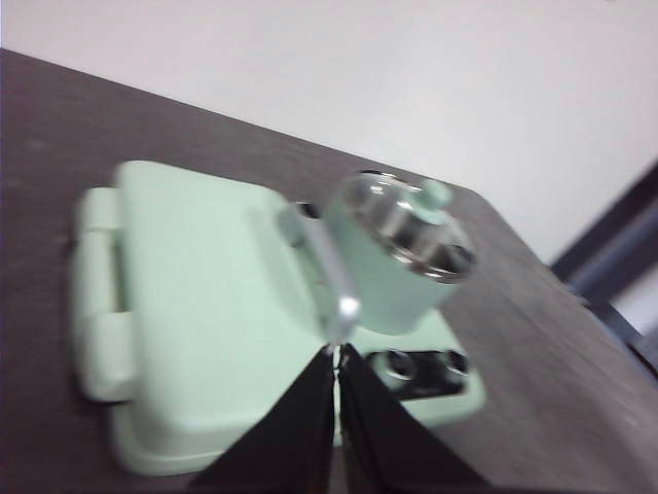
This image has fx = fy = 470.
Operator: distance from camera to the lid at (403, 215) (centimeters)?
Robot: I'd say 44.8 centimeters.
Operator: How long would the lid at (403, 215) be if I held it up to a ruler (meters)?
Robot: Roughly 0.147 meters at its longest.
